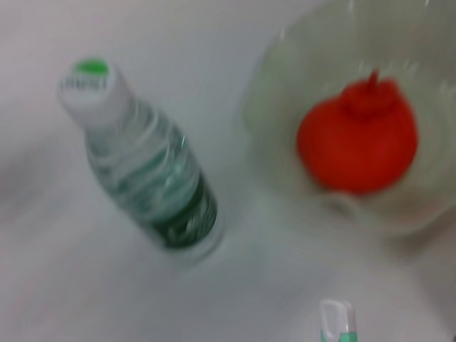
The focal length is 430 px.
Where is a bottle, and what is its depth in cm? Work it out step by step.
Position in the image: (141, 159)
Edges: (107, 191), (175, 126)
Size in pixels = √((175 − 107)² + (191 − 126)²) = 94 px
Physical size ≈ 5.6 cm
Depth = focal length × physical size / size in pixels = 430 × 5.6 / 94 = 25.6 cm
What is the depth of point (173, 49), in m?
0.472
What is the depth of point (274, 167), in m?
0.315
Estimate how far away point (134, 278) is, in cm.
34.7
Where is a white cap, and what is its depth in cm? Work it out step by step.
Position in the image: (94, 92)
Edges: (73, 66), (116, 120)
Size in pixels = √((116 − 73)² + (120 − 66)²) = 69 px
Physical size ≈ 3.4 cm
Depth = focal length × physical size / size in pixels = 430 × 3.4 / 69 = 21.2 cm
